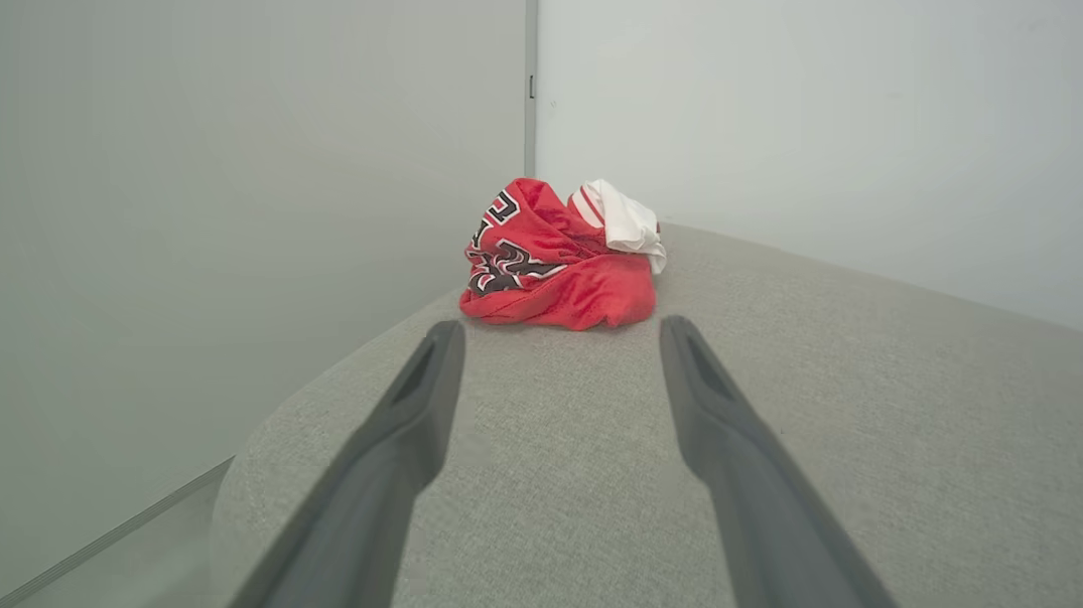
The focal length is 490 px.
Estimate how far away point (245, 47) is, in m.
0.462
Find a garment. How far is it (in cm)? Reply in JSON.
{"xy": [607, 208], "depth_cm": 39.6}
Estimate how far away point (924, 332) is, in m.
0.372
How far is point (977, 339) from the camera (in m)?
0.367
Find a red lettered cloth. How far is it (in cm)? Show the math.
Location: (553, 279)
Endpoints: (555, 324), (565, 205)
Span in the image = √((565 - 555)² + (324 - 205)²) = 119 px
Real span ≈ 9.4 cm
Distance from the camera = focal length · real span / span in the image = 490 · 9.4 / 119 = 38.7 cm
